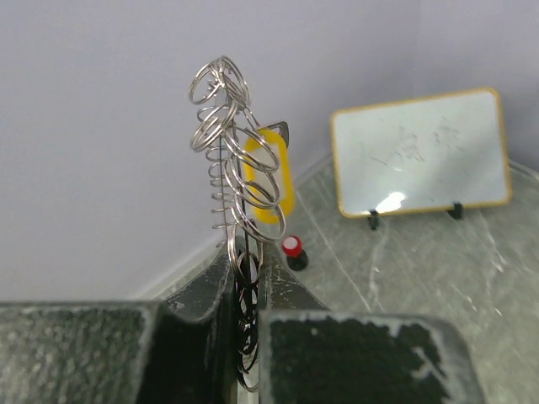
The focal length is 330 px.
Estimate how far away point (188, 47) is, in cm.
46.3
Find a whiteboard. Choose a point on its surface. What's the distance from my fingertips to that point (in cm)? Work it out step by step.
Where the fingertips would meet: pixel (271, 245), depth ≈ 14.9 cm
Whiteboard: pixel (429, 153), depth ≈ 61.0 cm
Ahead = object depth − fingertip depth = 61.0 − 14.9 = 46.1 cm
Right of the fingertips ≈ 29.8 cm
Down from the fingertips ≈ -11.3 cm
Distance = √(ahead² + right² + down²) = √(46.1² + 29.8² + (-11.3)²) = 56.0 cm
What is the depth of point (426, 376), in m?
0.030
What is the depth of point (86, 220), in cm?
52.5
